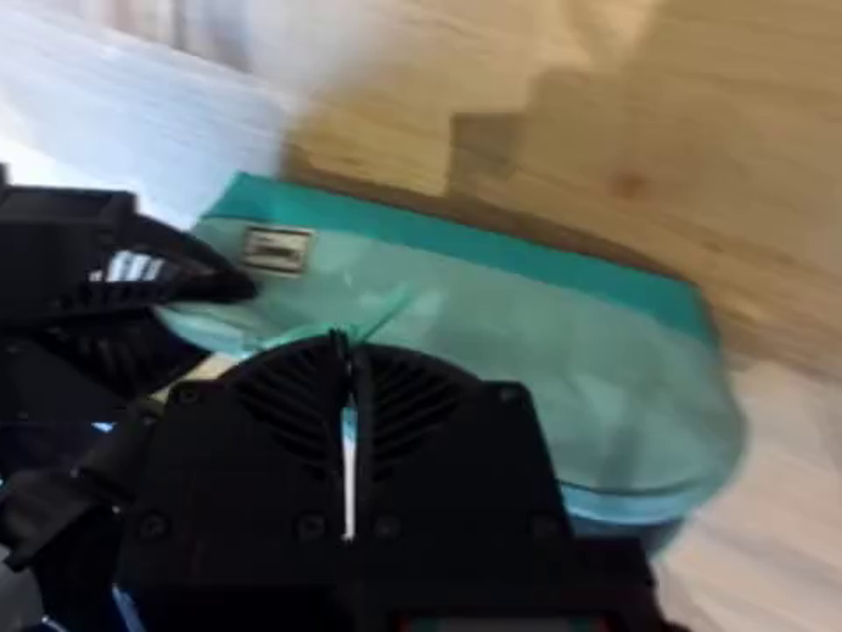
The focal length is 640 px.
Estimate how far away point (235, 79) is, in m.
0.28
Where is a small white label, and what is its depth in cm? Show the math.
Pixel: (276, 246)
Endpoints: (275, 270), (279, 226)
Size in the image = √((279 - 275)² + (270 - 226)²) = 44 px
Physical size ≈ 1.9 cm
Depth = focal length × physical size / size in the image = 640 × 1.9 / 44 = 27.6 cm
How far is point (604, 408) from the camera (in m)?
0.22
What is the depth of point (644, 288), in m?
0.23
